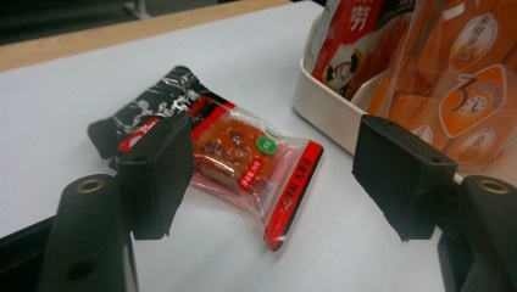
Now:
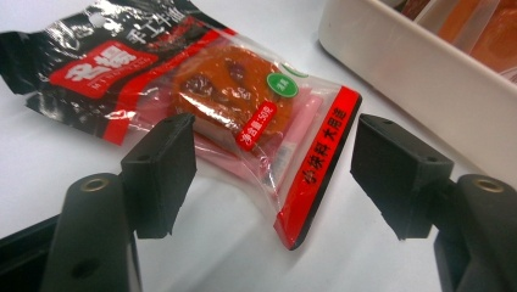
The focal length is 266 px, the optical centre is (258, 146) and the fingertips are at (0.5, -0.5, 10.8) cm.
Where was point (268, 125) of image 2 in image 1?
[258, 174]
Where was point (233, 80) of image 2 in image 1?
[234, 144]
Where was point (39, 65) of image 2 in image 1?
[113, 139]
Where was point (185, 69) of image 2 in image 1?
[203, 138]
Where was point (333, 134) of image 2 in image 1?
[301, 176]
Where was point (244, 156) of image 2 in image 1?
[243, 194]
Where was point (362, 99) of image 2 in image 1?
[324, 149]
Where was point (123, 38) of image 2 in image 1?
[160, 115]
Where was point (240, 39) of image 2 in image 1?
[238, 110]
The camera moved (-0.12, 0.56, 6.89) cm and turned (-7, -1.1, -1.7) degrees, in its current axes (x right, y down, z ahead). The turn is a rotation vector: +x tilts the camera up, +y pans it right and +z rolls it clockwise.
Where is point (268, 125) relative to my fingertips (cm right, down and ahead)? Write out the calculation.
Match in image 1: (258, 174)
Lens distortion: small
With the camera's turn undone = (258, 174) rotated by (7, 1.1, 1.7) degrees = (263, 141)
Shift in y = 141 - 125 = 16 px
Pixels from centre = 141 - 146 = -5 px
Depth = (focal length * move down - pixels from centre * move ahead) / shift = (266 * 0.56 - (-5) * 6.89) / 16 = (148.96 - (-34.45)) / 16 = 183.41 / 16 = 11.5 cm
Right of the camera = (x - centre x) * depth / focal length = (268 - 258) * 11.5 / 266 = 0.4 cm
Down from the camera = (y - centre y) * depth / focal length = (125 - 146) * 11.5 / 266 = -0.9 cm
From the fingertips = (right, down, depth) - fingertips = (0.4, -0.9, 11.5) - (0.5, -0.5, 10.8) = (-0.1, -0.4, 0.7) cm
Between the fingers? maybe
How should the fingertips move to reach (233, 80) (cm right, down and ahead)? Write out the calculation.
Match in image 1: (234, 144)
Lens distortion: small
With the camera's turn undone = (234, 144) rotated by (7, 1.1, 1.7) degrees = (240, 111)
Shift in y = 111 - 80 = 31 px
Pixels from centre = 111 - 146 = -35 px
Depth = (focal length * move down - pixels from centre * move ahead) / shift = (266 * 0.56 - (-35) * 6.89) / 31 = (148.96 - (-241.15)) / 31 = 390.11 / 31 = 12.6 cm
Right of the camera = (x - centre x) * depth / focal length = (233 - 258) * 12.6 / 266 = -1.2 cm
Down from the camera = (y - centre y) * depth / focal length = (80 - 146) * 12.6 / 266 = -3.1 cm
From the fingertips = (right, down, depth) - fingertips = (-1.2, -3.1, 12.6) - (0.5, -0.5, 10.8) = (-1.7, -2.6, 1.8) cm
Between the fingers? no
